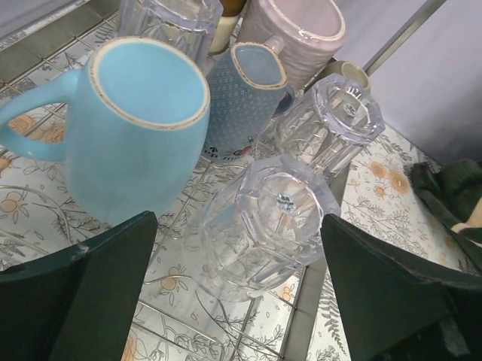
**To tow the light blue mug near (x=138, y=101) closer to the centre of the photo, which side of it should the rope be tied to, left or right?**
right

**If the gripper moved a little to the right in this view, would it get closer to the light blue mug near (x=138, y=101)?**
no

